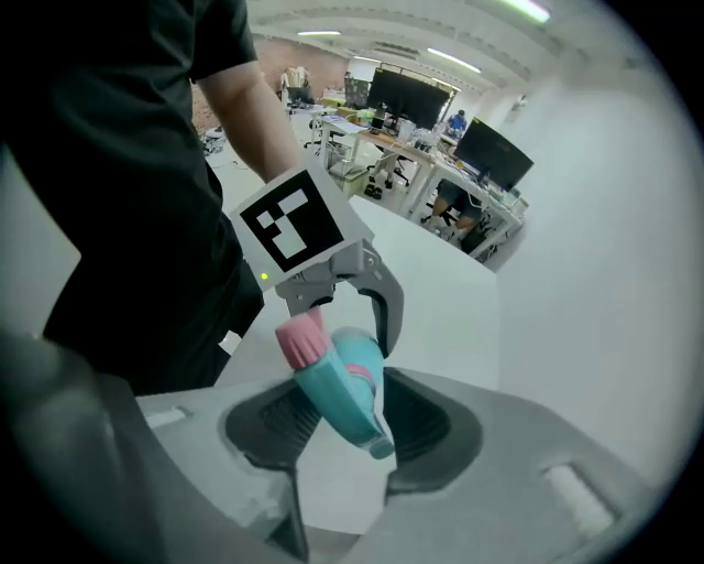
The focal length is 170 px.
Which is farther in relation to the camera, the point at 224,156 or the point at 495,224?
the point at 224,156

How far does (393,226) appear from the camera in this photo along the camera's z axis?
473 millimetres

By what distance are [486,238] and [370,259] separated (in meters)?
1.703

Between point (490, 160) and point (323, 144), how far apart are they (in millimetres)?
1360

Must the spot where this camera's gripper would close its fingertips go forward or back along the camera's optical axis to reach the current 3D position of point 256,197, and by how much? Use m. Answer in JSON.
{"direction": "back", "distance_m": 0.019}

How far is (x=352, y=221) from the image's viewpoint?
105 millimetres

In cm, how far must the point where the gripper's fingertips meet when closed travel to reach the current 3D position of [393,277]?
9.1

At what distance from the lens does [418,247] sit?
457 mm

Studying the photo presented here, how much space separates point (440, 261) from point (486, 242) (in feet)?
4.241

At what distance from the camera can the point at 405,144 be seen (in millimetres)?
1005

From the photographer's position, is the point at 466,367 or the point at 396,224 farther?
the point at 396,224

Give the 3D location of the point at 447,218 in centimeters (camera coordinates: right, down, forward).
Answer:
(108.3, -75.4, 172.2)

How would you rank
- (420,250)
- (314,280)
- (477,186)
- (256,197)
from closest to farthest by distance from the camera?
(256,197) < (314,280) < (420,250) < (477,186)

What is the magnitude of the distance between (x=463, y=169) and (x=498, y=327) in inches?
53.88

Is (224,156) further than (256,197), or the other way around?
(224,156)

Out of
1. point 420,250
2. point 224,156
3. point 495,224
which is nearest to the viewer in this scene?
point 420,250

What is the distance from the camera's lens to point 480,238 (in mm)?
1415

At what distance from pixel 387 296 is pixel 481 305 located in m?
0.429

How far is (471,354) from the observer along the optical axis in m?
0.343

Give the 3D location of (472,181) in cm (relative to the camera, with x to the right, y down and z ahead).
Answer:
(93.0, -80.3, 102.5)

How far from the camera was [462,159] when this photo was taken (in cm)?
99.2

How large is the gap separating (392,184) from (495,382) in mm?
2248

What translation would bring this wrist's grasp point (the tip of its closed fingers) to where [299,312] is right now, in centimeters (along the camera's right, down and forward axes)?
(-4.9, -2.3, 6.1)

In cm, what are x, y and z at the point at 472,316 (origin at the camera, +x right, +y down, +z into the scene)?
(32.2, 9.0, 39.4)

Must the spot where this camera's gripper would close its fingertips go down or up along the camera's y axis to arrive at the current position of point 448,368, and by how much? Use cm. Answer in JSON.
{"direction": "down", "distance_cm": 13.3}

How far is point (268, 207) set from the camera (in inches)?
3.60

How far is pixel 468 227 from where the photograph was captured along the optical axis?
1505mm
